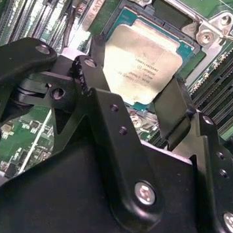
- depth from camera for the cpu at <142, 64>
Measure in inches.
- The cpu at <142, 64> sits about 5.8 inches away.
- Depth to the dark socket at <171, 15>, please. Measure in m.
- 0.139 metres or so.
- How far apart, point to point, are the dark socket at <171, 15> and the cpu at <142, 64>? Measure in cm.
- I get 3.1 centimetres.
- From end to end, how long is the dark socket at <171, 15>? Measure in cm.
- I'd say 2.3 centimetres.
